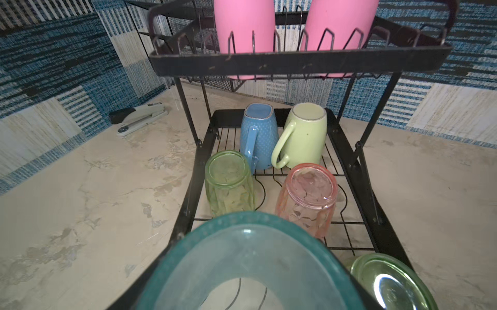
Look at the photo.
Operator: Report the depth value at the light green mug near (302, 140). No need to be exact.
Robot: 12 inches
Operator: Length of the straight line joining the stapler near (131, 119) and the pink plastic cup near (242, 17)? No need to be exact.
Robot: 18 inches
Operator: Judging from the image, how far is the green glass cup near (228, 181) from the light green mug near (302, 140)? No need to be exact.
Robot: 6 inches
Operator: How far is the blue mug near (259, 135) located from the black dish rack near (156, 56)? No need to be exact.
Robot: 7 inches
